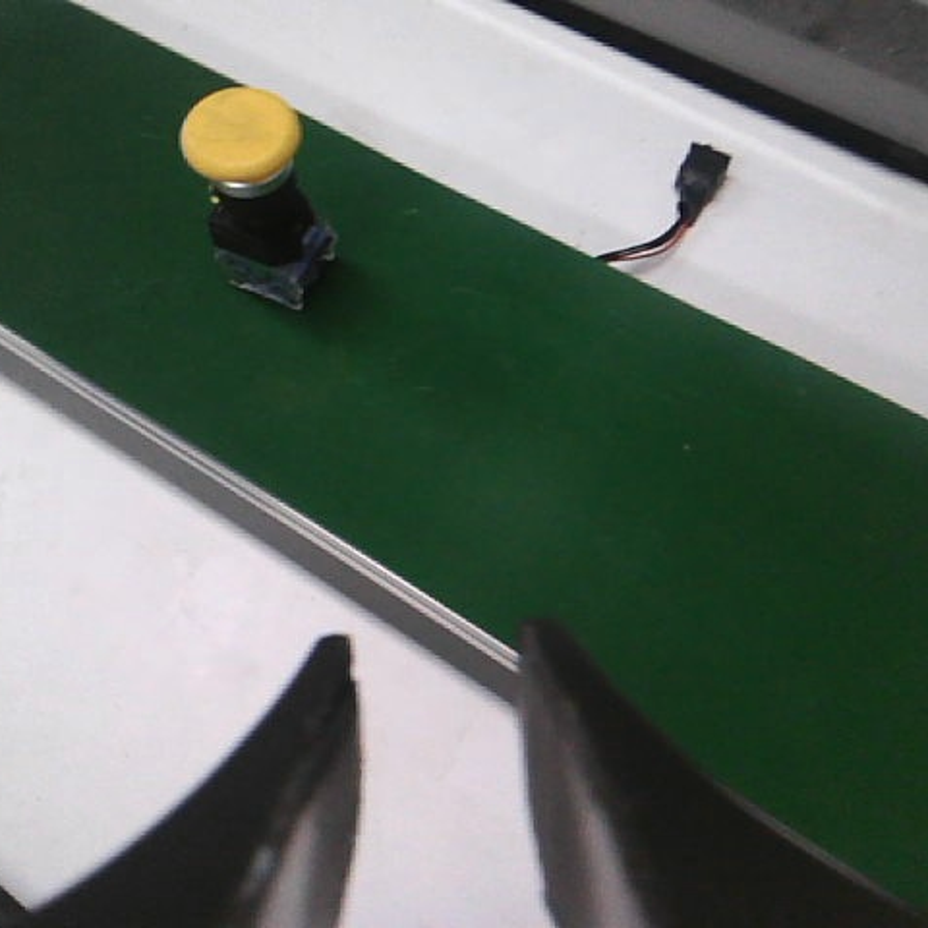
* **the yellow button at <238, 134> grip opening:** 4 cm.
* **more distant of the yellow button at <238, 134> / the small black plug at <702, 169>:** The small black plug.
